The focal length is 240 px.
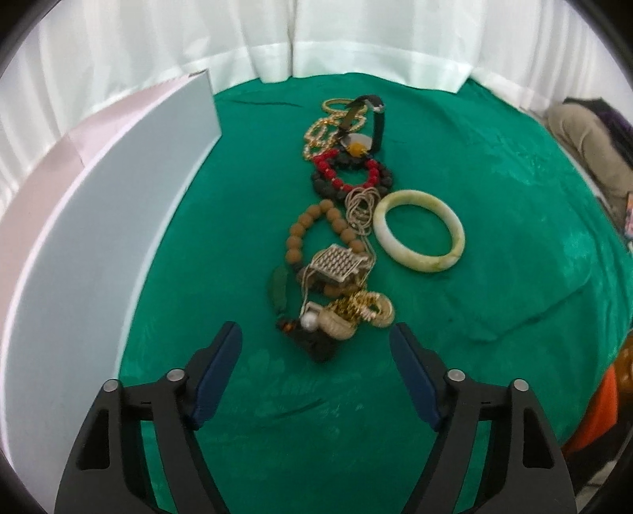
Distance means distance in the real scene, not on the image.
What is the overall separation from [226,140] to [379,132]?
187mm

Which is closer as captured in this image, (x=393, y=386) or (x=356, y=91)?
(x=393, y=386)

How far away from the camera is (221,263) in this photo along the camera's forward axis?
0.551ft

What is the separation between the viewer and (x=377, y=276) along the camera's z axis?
0.525ft

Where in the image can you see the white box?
(90, 254)

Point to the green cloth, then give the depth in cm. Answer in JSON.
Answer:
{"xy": [494, 356], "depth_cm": 12.1}

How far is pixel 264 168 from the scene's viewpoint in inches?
9.06

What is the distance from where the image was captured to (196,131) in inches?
8.32

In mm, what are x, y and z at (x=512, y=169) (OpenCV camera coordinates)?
(277, -129, 236)

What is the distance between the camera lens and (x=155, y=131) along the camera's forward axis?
0.145 meters

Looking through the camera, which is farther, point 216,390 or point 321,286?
point 321,286

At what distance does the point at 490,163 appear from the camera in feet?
0.781

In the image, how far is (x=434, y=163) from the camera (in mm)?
231

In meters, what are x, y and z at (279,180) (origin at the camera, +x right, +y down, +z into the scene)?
(-0.032, -0.076, 0.218)

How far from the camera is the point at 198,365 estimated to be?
7.5cm

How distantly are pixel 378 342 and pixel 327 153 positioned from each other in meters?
0.185

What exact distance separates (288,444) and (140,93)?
377 mm

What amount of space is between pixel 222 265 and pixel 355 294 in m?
0.095

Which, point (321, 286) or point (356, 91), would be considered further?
point (356, 91)
